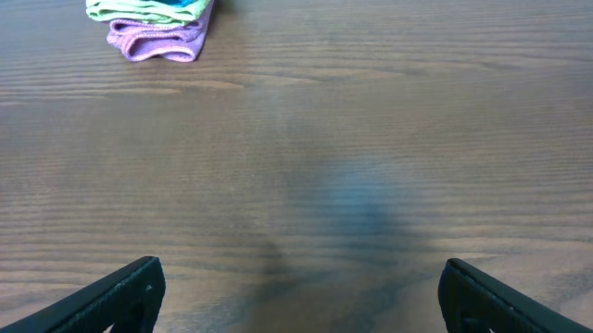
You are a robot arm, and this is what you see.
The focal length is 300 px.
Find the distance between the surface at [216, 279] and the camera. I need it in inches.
around 8 inches
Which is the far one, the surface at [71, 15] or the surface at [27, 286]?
the surface at [71, 15]
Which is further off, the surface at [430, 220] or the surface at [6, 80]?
the surface at [6, 80]
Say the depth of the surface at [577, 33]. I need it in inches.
around 13 inches
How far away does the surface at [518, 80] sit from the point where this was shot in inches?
around 11 inches
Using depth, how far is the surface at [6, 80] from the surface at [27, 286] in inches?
around 10 inches
